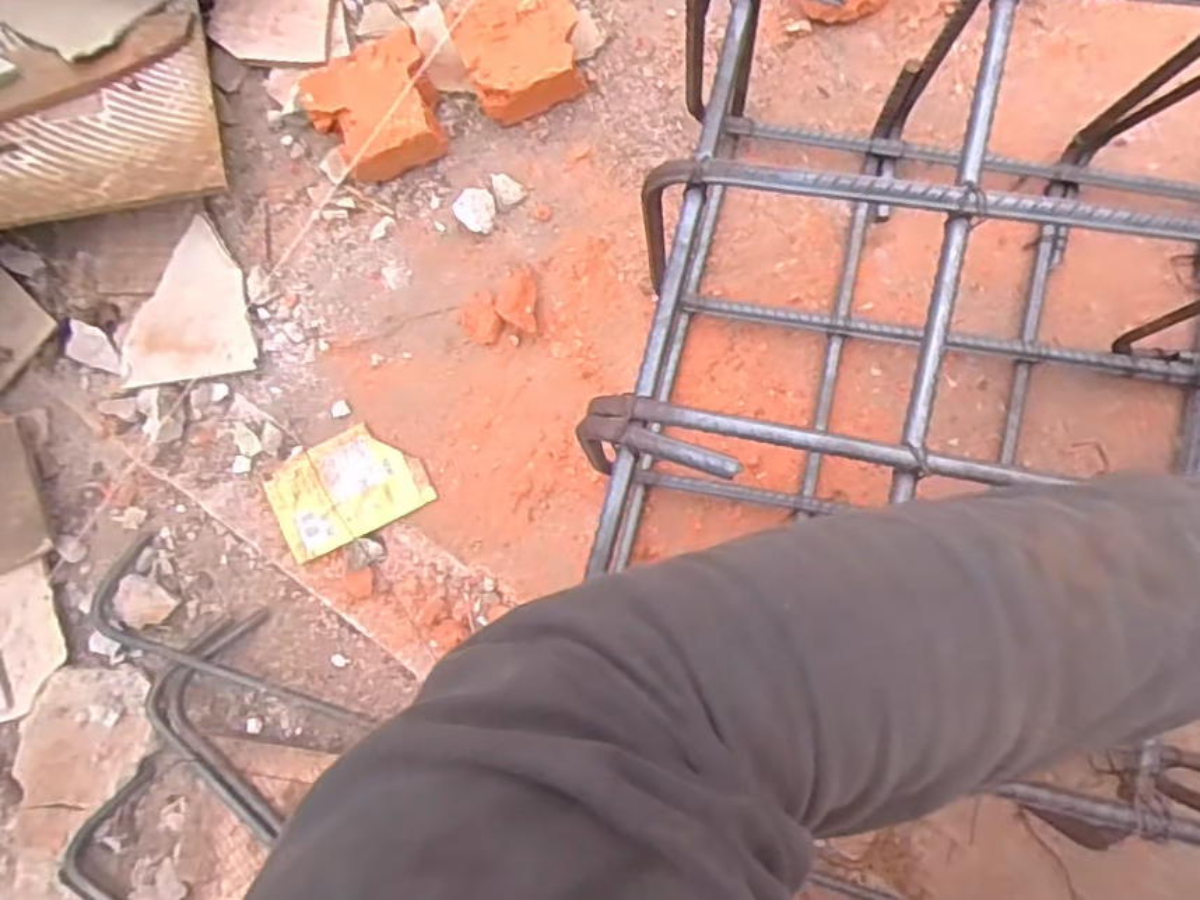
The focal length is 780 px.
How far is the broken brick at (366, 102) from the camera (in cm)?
55.1
